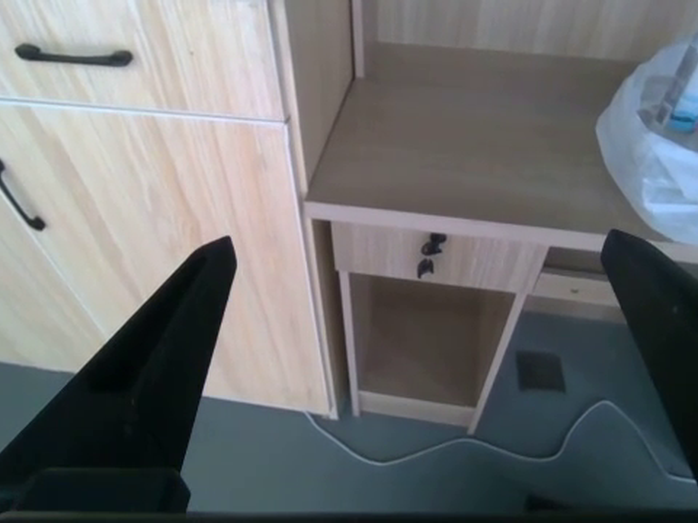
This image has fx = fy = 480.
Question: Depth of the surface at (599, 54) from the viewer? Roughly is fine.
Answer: 75 cm.

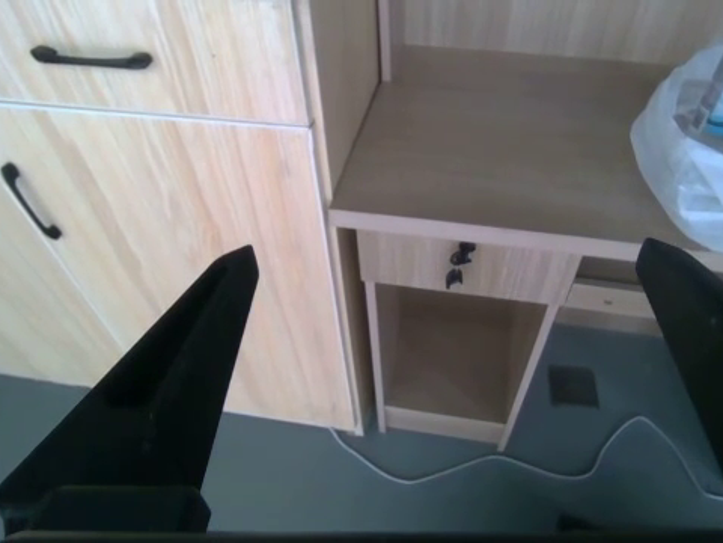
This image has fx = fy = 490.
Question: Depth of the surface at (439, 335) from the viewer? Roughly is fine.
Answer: 104 cm.

